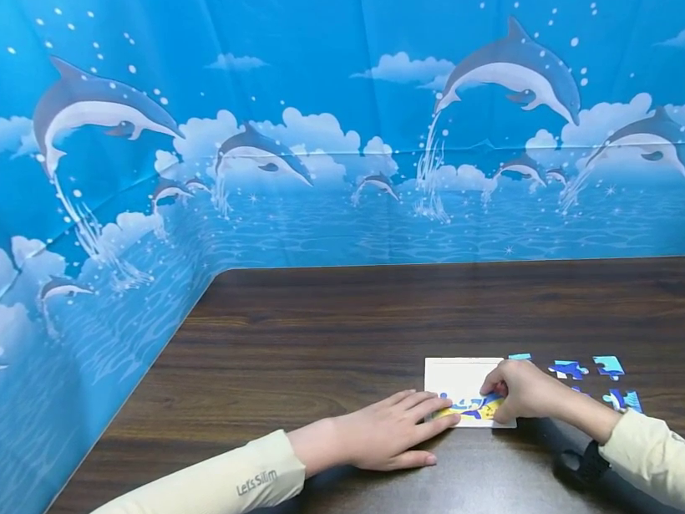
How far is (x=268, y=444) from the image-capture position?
38.3 cm

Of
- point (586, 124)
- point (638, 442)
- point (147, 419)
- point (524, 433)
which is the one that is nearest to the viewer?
point (638, 442)

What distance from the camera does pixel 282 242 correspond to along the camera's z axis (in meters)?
0.77

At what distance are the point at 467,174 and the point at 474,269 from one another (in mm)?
211

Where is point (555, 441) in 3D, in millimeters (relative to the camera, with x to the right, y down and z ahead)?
(241, 234, 417)

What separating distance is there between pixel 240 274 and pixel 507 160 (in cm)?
55.8

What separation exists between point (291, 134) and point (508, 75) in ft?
1.07

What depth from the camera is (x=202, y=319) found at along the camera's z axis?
71.8 centimetres

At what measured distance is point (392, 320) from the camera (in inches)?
24.70

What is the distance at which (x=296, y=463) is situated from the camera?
36.3 cm

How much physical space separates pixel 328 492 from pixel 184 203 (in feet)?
1.76

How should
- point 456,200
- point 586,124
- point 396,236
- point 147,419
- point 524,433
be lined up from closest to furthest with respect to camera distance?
point 524,433 < point 586,124 < point 147,419 < point 456,200 < point 396,236

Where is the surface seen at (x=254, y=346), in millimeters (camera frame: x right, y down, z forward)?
(-135, 155, 639)

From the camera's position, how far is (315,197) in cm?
68.9

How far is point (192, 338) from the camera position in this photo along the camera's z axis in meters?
0.68

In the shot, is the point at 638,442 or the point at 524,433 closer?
the point at 638,442

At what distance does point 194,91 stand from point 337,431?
1.798ft

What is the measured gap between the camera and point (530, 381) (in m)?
0.39

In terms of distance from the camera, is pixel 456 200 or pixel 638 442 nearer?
pixel 638 442

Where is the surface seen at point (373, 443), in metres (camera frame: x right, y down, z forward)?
(0.033, 0.213, 0.405)

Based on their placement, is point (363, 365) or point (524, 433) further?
point (363, 365)

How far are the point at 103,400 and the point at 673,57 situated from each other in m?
0.89

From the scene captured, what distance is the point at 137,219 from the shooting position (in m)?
0.64
